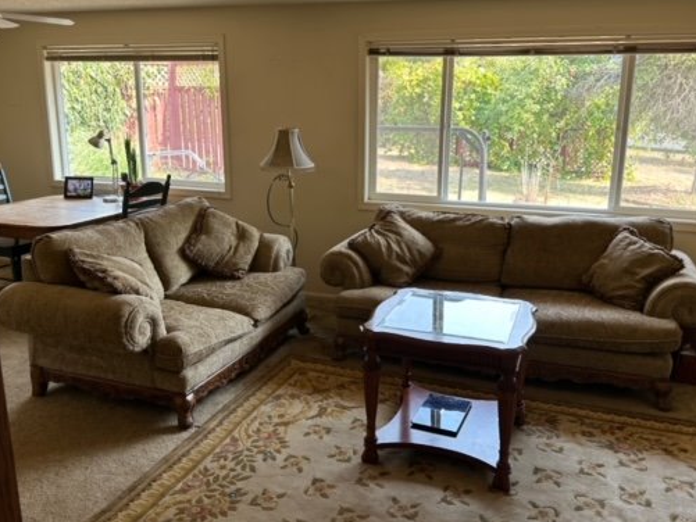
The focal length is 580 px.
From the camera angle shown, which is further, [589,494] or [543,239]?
[543,239]

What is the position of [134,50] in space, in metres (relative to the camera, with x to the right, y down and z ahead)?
(-1.76, -1.74, 4.74)

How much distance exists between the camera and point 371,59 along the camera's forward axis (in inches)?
163

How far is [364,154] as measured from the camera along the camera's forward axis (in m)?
4.28

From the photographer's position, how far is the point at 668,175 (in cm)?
373

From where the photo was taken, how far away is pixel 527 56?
12.5 ft

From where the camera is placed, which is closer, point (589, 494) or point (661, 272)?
point (589, 494)

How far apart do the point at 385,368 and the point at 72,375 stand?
1.67 meters

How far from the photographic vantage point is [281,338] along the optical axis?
3.65 metres

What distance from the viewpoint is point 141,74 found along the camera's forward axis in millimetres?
4877

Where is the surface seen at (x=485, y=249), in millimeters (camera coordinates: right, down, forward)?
(906, -79, 3758)

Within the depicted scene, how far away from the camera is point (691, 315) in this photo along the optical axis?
2.95 metres

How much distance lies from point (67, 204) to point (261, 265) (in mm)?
1751

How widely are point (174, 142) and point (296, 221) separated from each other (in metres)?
1.33

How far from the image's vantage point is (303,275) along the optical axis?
383 cm

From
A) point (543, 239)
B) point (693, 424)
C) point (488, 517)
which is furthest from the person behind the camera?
point (543, 239)

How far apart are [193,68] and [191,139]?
578 millimetres

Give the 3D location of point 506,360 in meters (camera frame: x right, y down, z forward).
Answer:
(0.62, 0.39, 2.25)

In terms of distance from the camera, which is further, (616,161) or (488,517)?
(616,161)

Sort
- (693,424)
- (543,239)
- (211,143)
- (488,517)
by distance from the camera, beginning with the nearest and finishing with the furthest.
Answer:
(488,517) → (693,424) → (543,239) → (211,143)

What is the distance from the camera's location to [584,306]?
3204mm

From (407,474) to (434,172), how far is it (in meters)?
2.42

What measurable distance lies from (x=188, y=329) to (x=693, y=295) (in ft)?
8.39
